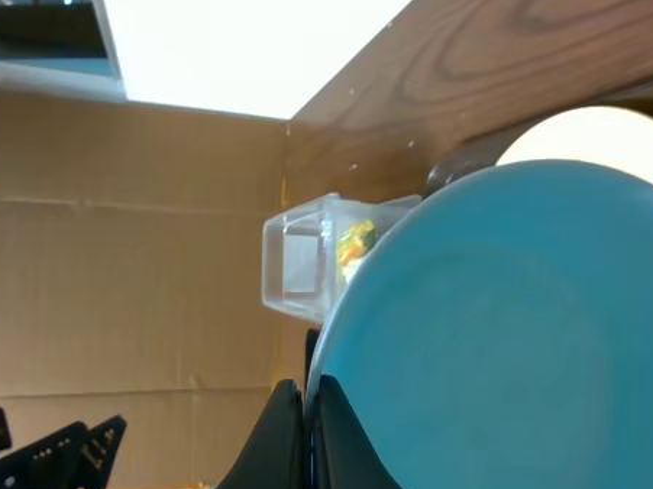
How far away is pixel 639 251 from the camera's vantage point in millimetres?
133

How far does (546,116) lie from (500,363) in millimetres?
266

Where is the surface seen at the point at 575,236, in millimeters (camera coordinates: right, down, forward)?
(68, -2, 132)

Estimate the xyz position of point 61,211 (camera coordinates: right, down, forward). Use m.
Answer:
(-0.539, -0.066, 0.920)

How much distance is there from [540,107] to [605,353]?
0.257 m

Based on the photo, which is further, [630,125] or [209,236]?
[209,236]

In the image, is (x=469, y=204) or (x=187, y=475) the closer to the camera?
(x=469, y=204)

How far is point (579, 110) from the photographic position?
0.296 m

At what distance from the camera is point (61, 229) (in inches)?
36.20

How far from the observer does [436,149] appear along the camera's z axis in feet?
1.572

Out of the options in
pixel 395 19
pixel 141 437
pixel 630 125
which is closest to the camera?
pixel 630 125

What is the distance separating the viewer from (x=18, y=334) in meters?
0.890

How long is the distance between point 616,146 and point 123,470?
104.2 cm

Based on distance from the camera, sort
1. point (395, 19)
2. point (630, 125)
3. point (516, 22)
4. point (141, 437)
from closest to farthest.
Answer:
point (630, 125) < point (516, 22) < point (395, 19) < point (141, 437)

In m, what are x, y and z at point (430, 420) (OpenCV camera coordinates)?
(0.029, 0.050, 0.134)

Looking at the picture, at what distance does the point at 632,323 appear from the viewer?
0.459 feet

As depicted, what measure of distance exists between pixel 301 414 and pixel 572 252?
3.78 inches

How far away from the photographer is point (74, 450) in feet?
1.275

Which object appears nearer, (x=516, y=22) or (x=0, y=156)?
(x=516, y=22)

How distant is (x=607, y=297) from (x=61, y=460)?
16.71 inches

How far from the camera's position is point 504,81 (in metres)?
0.389

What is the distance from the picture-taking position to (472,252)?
0.425ft

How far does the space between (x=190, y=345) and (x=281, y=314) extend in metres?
0.208
